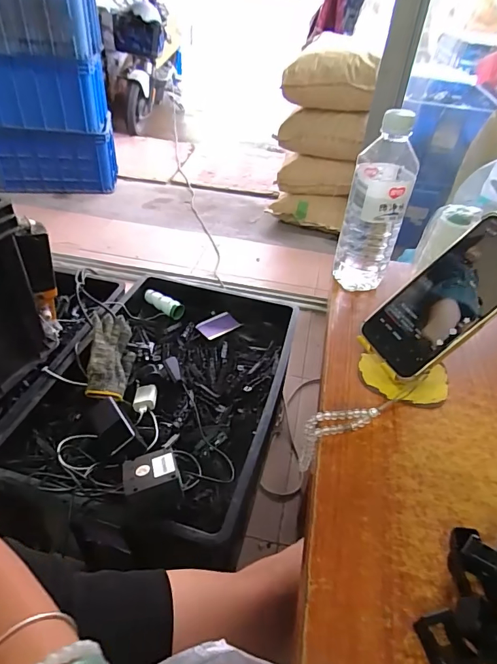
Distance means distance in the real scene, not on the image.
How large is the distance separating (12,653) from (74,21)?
7.351 ft

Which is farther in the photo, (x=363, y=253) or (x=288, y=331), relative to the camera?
(x=288, y=331)

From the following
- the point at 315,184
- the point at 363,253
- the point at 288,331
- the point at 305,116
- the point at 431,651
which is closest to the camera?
the point at 431,651

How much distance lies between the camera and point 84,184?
85.34 inches

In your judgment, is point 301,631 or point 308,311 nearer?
point 301,631

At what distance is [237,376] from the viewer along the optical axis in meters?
0.890

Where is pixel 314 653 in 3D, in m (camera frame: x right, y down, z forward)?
(0.041, 0.198, 0.258)

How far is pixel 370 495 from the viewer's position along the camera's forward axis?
0.340 metres

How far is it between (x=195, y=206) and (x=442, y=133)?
120.9 cm

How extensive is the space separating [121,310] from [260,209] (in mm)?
1408

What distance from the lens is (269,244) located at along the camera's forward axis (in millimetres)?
1894

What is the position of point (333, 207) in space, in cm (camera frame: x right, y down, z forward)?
(40.1, -59.0, 198.3)

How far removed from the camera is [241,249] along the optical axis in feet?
6.096

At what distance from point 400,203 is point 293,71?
1.427 metres

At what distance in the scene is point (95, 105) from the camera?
2.014 meters

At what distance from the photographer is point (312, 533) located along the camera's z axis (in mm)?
313

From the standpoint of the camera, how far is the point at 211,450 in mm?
755

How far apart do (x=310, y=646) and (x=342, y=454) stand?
0.145m

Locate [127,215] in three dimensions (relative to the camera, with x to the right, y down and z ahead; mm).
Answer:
(-598, -573, 2066)

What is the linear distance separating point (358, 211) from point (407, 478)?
1.014 ft

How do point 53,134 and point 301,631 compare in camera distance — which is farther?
point 53,134

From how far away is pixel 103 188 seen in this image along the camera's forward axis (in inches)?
86.31

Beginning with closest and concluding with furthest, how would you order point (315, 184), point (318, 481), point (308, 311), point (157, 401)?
point (318, 481), point (157, 401), point (308, 311), point (315, 184)
